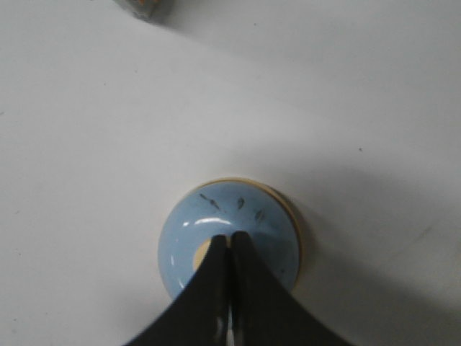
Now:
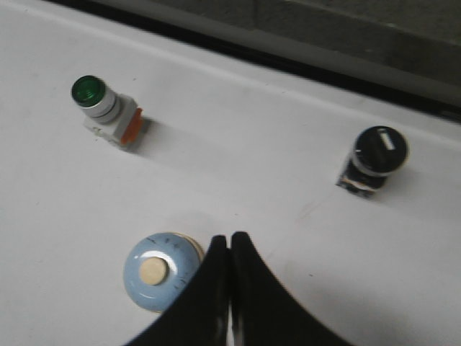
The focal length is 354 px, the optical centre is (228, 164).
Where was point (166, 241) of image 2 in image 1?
[238, 204]
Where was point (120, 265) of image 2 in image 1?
[149, 229]
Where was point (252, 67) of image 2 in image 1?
out of view
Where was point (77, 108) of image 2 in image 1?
out of view
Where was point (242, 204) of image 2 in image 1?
[374, 128]
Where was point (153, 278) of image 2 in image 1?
hidden
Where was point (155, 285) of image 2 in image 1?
hidden
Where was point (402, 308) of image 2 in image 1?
out of view
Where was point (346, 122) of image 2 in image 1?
out of view
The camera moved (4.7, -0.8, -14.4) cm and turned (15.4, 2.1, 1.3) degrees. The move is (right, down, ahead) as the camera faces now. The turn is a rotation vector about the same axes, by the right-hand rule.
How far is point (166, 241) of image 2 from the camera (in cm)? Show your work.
Match in image 1: (238, 204)
Lens distortion: small
Without the rotation = (238, 204) rotated by (-15.4, -2.1, -1.3) degrees = (227, 306)
Disparity in y = 306 - 241 = 65 px
Pixels from centre = 306 - 164 = 142 px
Depth = (focal length * move down - pixels from centre * move ahead) / disparity = (354 * (-0.8) - 142 * (-14.4)) / 65 = (-283.2 - (-2044.8)) / 65 = 1761.6 / 65 = 27.1 cm
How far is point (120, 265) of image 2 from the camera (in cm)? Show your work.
Match in image 1: (149, 229)
Lens distortion: small
Without the rotation = (149, 229) rotated by (-15.4, -2.1, -1.3) degrees = (130, 339)
Disparity in y = 339 - 265 = 74 px
Pixels from centre = 339 - 164 = 175 px
Depth = (focal length * move down - pixels from centre * move ahead) / disparity = (354 * (-0.8) - 175 * (-14.4)) / 74 = (-283.2 - (-2520)) / 74 = 2236.8 / 74 = 30.2 cm
